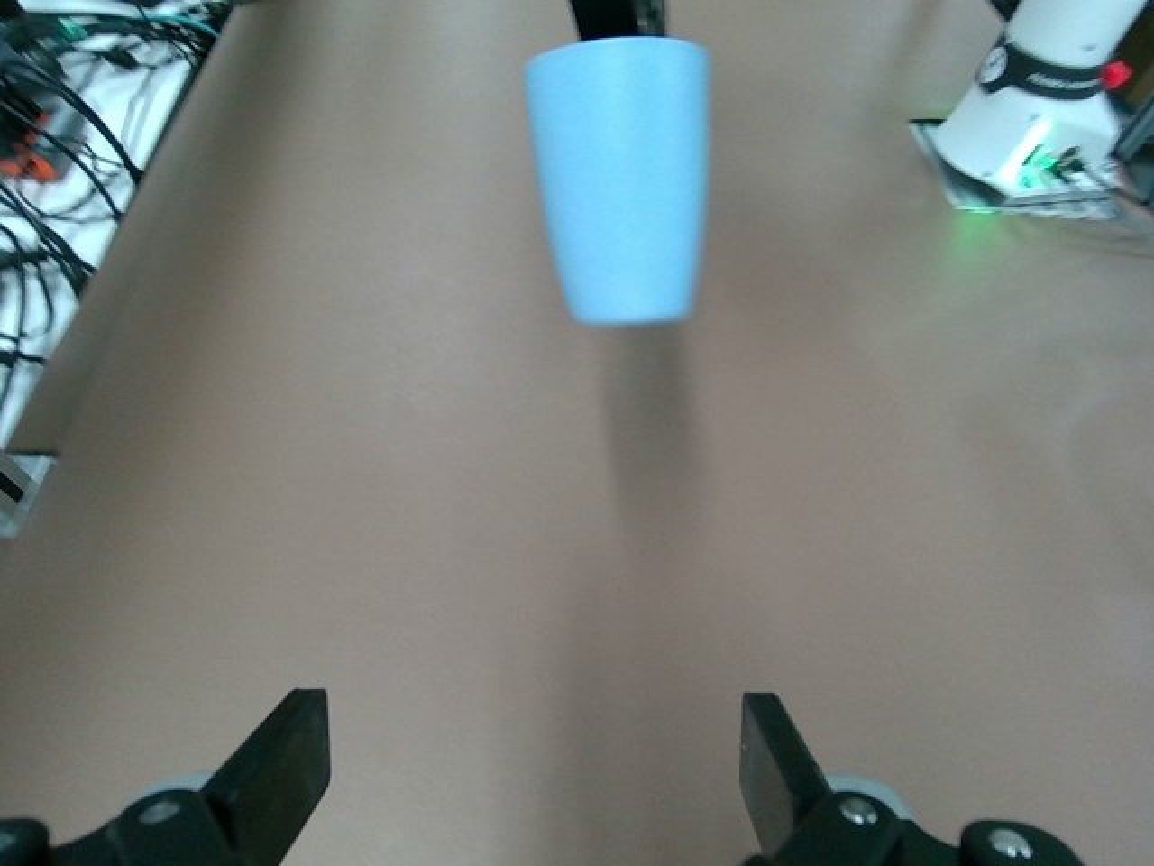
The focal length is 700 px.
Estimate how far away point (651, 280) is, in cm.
31.6
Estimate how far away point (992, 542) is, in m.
0.573
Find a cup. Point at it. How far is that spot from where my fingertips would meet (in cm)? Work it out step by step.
Where the fingertips would meet: at (538, 705), depth ≈ 16.4 cm
Cup: at (619, 107), depth ≈ 29.2 cm
Ahead = object depth − fingertip depth = 29.2 − 16.4 = 12.8 cm
Right of the fingertips ≈ 2.6 cm
Down from the fingertips ≈ -20.2 cm
Straight-line distance = √(ahead² + right² + down²) = √(12.8² + 2.6² + (-20.2)²) = 24.1 cm
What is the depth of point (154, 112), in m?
0.821
